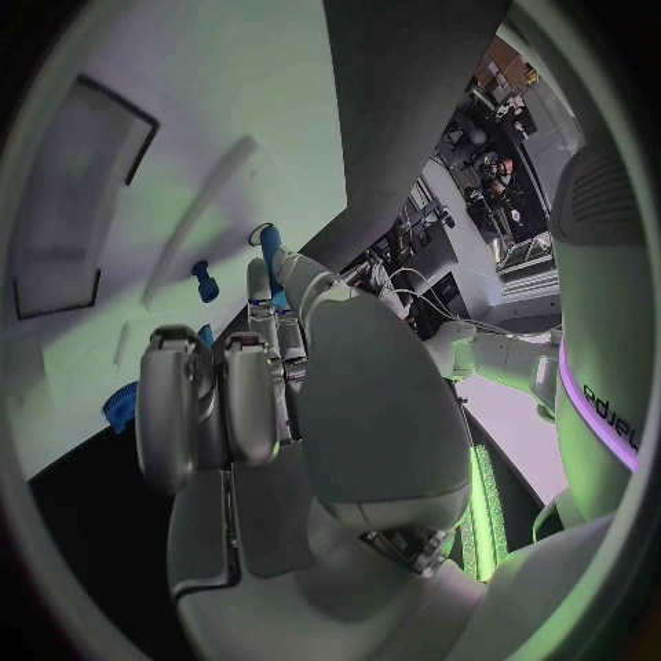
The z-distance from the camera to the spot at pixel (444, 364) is 37.7 cm.
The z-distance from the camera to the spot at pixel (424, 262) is 135.3 cm.
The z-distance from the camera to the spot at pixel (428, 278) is 136.3 cm.
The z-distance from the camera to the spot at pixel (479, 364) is 35.1 cm.
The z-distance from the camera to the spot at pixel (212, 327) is 21.3 cm.
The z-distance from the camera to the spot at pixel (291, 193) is 12.3 cm.
